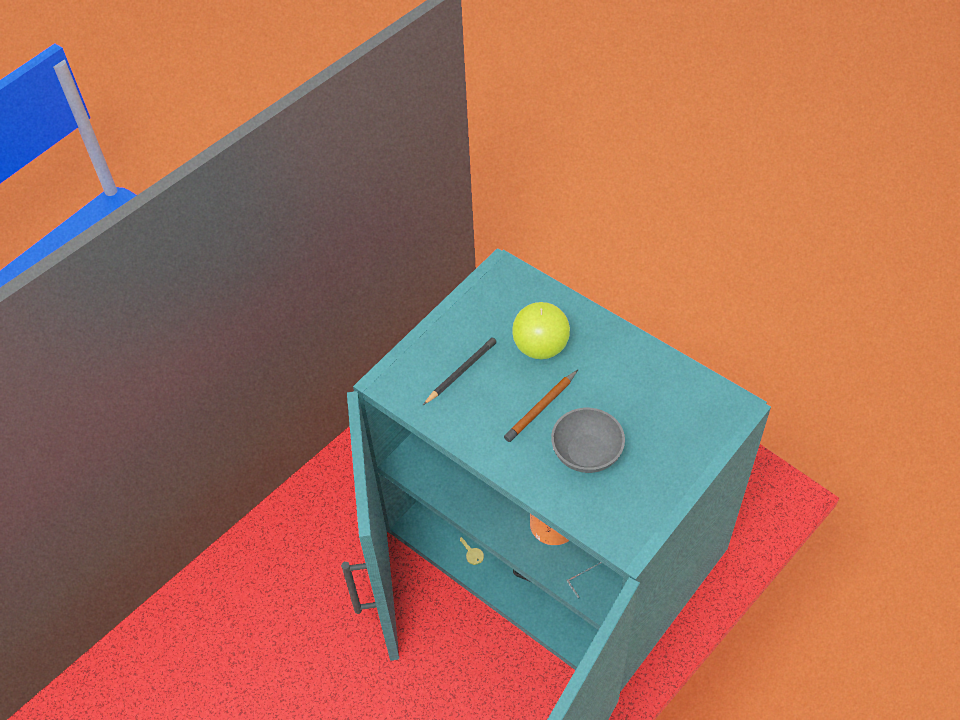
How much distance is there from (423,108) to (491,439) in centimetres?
62.1

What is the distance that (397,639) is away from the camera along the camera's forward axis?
169.5 centimetres

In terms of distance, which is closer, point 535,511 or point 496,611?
point 535,511

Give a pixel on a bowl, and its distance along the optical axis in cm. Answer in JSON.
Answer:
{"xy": [587, 439], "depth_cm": 143.1}

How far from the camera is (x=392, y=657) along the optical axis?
1670 millimetres

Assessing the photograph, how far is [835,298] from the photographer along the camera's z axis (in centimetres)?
291.9

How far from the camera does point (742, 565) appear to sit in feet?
5.750

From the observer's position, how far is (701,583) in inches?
68.31

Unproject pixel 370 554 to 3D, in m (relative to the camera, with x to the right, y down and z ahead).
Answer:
(-0.134, 0.237, 1.407)

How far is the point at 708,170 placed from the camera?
3.202m

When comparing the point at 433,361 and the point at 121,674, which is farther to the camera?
the point at 121,674

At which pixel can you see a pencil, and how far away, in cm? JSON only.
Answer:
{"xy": [461, 369], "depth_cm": 149.4}

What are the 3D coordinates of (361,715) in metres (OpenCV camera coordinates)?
(-0.168, 0.504, 1.635)

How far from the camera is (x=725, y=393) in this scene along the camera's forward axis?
4.823ft

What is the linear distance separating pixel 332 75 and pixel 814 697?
1.559 metres

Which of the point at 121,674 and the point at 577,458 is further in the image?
the point at 121,674

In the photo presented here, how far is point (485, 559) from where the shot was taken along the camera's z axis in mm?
1755

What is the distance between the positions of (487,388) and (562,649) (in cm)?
43.6

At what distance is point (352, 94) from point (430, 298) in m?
0.569
